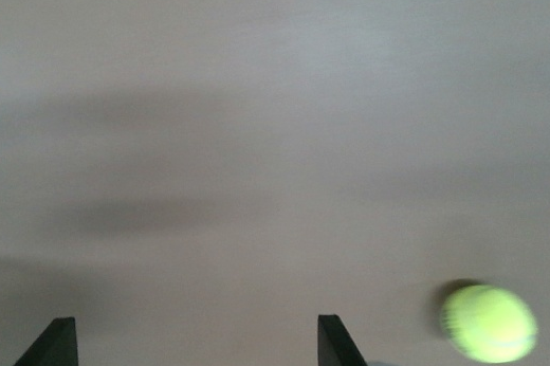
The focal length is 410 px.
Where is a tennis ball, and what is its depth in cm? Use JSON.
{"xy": [489, 323], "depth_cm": 35.9}
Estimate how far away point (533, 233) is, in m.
0.396
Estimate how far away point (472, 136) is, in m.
0.375
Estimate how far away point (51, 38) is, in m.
0.354
